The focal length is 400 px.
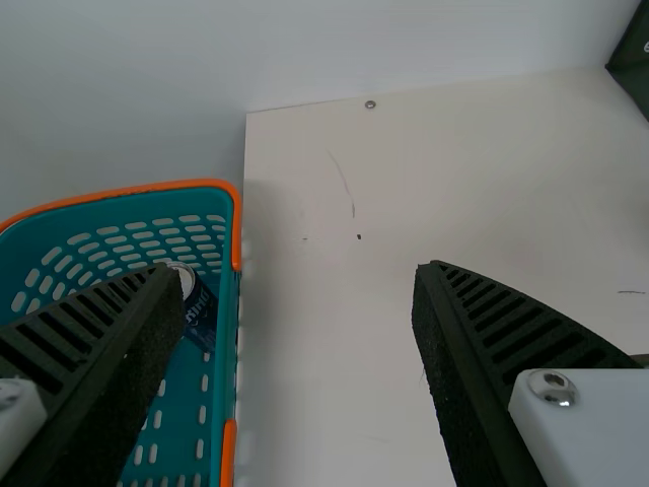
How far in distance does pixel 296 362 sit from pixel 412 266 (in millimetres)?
147

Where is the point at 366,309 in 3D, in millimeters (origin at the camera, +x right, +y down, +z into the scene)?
(40, 69, 380)

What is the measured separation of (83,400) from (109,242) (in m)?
0.47

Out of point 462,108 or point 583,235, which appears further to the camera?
point 462,108

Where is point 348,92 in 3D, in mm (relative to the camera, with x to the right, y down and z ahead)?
(32, -195, 532)

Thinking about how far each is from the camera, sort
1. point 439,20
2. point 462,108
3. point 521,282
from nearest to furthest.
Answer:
1. point 521,282
2. point 439,20
3. point 462,108

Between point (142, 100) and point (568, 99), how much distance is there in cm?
54.7

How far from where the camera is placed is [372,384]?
1.127 feet

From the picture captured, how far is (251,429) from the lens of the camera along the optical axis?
33.4 centimetres

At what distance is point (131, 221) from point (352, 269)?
0.887ft

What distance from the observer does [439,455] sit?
0.31 m

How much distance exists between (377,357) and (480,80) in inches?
15.66

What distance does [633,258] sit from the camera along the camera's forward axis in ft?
1.24

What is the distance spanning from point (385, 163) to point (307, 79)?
0.507 ft

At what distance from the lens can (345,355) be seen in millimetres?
359

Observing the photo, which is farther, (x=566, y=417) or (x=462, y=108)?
(x=462, y=108)

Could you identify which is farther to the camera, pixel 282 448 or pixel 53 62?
pixel 53 62

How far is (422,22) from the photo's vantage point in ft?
1.50

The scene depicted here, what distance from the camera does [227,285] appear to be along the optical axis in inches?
13.32

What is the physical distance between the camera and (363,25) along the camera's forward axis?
456mm

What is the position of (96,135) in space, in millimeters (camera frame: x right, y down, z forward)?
(-322, -144, 554)

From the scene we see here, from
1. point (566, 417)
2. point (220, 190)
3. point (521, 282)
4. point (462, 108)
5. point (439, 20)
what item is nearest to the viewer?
point (566, 417)

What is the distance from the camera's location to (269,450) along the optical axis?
1.064 ft
